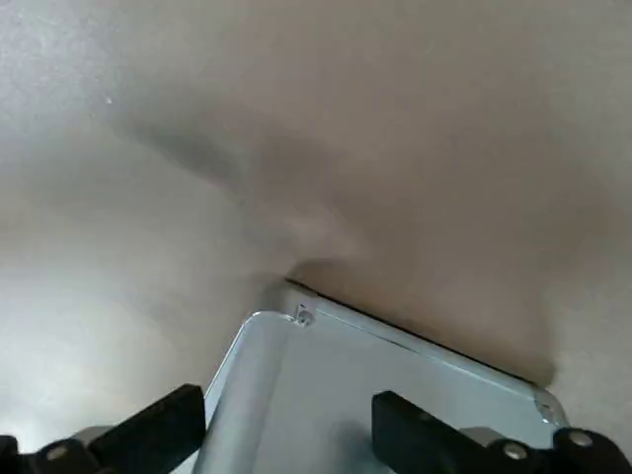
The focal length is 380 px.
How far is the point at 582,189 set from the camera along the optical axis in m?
0.13

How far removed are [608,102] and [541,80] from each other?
0.02 m

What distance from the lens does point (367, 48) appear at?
0.367 feet

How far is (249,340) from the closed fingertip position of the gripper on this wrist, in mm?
27

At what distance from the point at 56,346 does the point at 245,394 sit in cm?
19.6

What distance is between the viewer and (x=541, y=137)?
118 millimetres

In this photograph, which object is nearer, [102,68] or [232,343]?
[102,68]

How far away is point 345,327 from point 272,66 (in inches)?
4.08

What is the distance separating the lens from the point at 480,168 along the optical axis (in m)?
0.13

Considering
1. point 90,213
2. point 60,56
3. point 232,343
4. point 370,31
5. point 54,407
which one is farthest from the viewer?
point 54,407

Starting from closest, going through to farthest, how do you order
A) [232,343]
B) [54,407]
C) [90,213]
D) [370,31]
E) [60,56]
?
[370,31]
[60,56]
[90,213]
[232,343]
[54,407]

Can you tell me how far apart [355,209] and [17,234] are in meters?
0.17

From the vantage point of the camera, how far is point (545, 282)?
15.2 centimetres

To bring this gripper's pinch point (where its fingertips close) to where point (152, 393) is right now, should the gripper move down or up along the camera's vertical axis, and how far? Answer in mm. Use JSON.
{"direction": "down", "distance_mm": 55}

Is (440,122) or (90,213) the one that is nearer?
(440,122)

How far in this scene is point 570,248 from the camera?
0.14 m

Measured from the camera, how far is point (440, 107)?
118 mm

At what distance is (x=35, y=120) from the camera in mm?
147

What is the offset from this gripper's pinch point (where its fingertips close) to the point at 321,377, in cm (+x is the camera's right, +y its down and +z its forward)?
(1.0, -0.4, -1.7)

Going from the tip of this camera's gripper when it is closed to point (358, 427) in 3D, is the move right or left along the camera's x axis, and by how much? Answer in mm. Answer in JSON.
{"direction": "right", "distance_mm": 23}

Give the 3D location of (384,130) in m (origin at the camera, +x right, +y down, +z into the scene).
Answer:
(0.022, -0.036, 0.126)

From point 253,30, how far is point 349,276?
0.10 meters

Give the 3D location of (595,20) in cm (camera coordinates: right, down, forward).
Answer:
(7.2, -5.7, 9.9)

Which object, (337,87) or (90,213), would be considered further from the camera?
(90,213)

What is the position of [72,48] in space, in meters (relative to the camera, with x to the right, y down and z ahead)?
(-0.082, -0.064, 0.127)

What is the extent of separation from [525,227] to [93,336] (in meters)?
0.25

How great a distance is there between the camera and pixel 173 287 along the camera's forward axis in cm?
19.4
